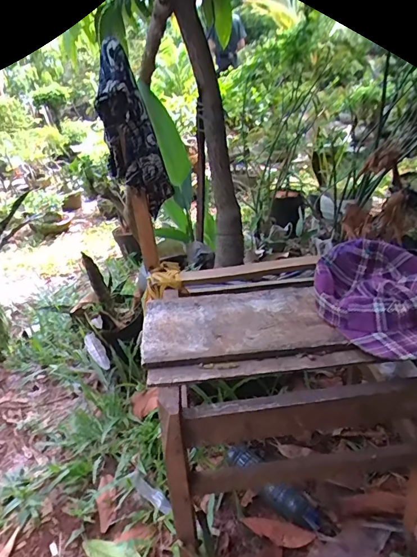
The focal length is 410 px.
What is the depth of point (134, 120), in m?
0.675
